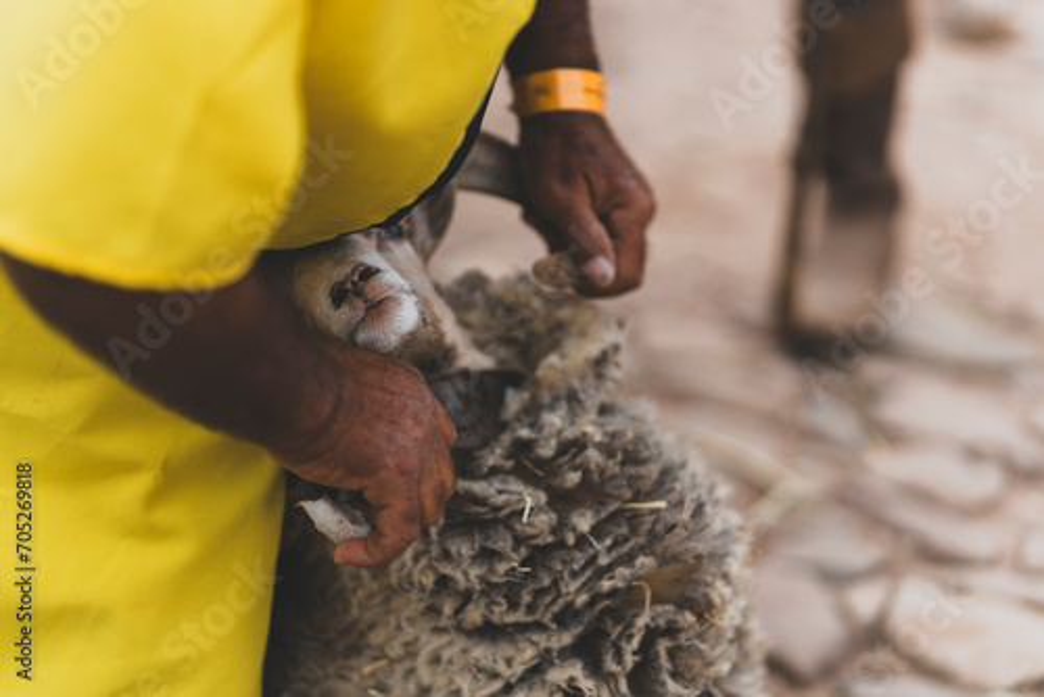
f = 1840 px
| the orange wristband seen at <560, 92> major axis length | 0.2 feet. |
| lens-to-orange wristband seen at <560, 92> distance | 4.3 feet. |
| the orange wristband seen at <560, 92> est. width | 0.1 feet. |
